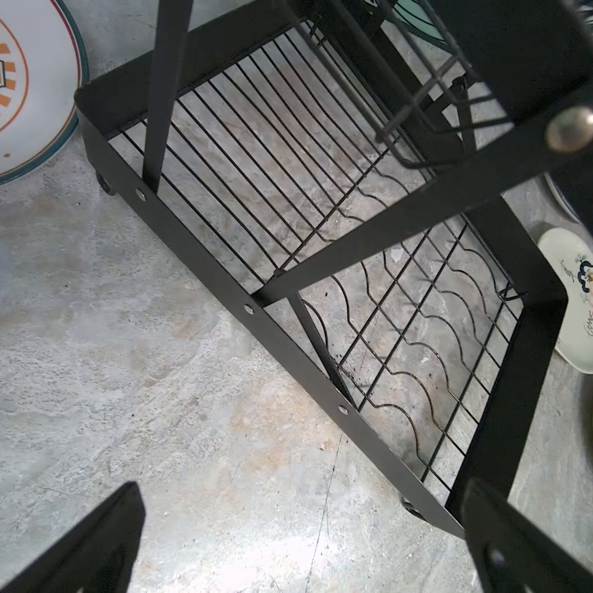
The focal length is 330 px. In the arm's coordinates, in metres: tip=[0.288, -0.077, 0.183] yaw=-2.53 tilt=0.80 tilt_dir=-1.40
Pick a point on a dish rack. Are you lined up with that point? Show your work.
Dish rack: at (315, 147)
Going straight down, the gripper lands at: (204, 433)
Gap right in the image: about 0.091 m
Gap up in the image: about 0.254 m
Image right, in the arm's axes = (cos(yaw), sin(yaw)) = (cos(-2.53), sin(-2.53)) = (-0.819, -0.574)
Image up, in the arm's axes = (-sin(yaw), cos(yaw)) = (0.574, -0.819)
Move = gap right * image right + gap up * image up = 0.091 * (-0.819, -0.574) + 0.254 * (0.574, -0.819) = (0.071, -0.260) m
Target = tip + move = (0.288, -0.077) + (0.071, -0.260) = (0.359, -0.337) m
Length of the move = sqrt(0.071^2 + (-0.260)^2) = 0.270 m
Lined up (within 0.02 m)? 0.270 >= 0.02, so no
